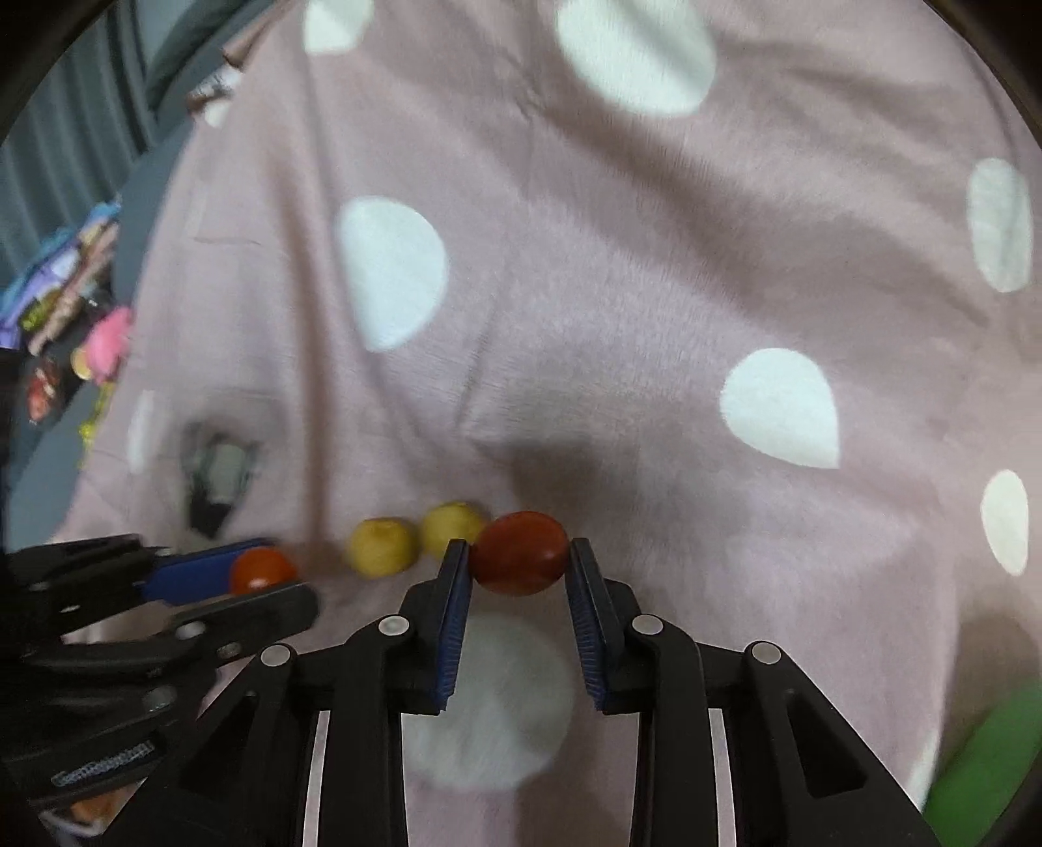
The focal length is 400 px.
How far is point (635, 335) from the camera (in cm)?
17.5
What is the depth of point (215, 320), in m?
0.173
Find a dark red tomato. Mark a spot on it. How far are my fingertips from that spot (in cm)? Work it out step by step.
Where the fingertips would meet: pixel (522, 557), depth ~ 12.9 cm
Dark red tomato: pixel (519, 554), depth ~ 11.3 cm
Forward = object depth - fingertip depth = 11.3 - 12.9 = -1.6 cm
Right of the fingertips ~ -0.1 cm
Down from the fingertips ~ -0.6 cm
Straight-line distance = sqrt(forward**2 + right**2 + down**2) = sqrt((-1.6)**2 + (-0.1)**2 + (-0.6)**2) = 1.7 cm
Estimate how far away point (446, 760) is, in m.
0.115
